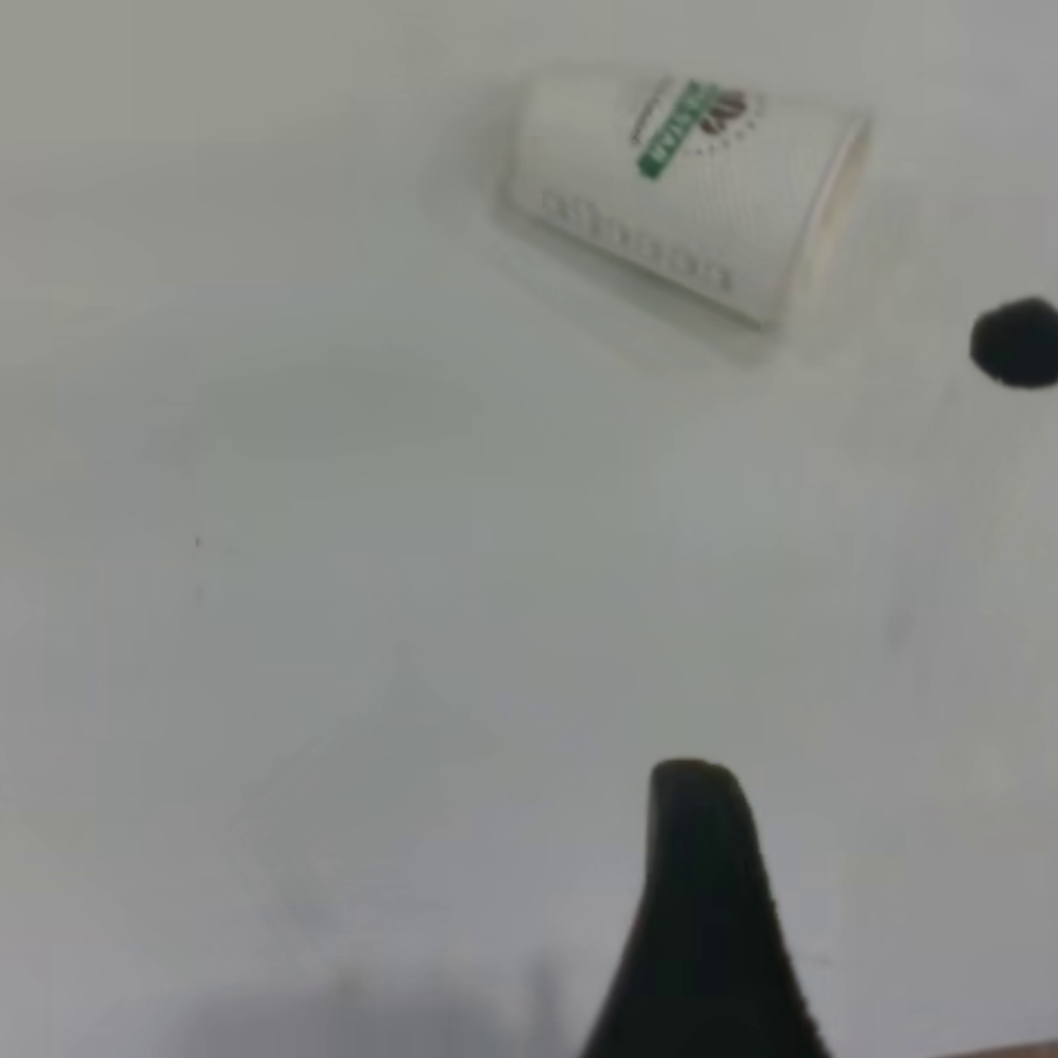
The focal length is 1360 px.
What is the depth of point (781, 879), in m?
0.47
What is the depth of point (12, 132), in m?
0.56
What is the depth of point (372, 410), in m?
0.52
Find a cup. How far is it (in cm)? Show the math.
Position in the image: (710, 183)
Endpoints: (664, 277), (705, 81)
Size in pixels = sqrt((705 - 664)^2 + (277 - 81)^2) = 200 px
Real size ≈ 6.9 cm
Depth = focal length * real size / size in pixels = 1360 * 6.9 / 200 = 46.9 cm
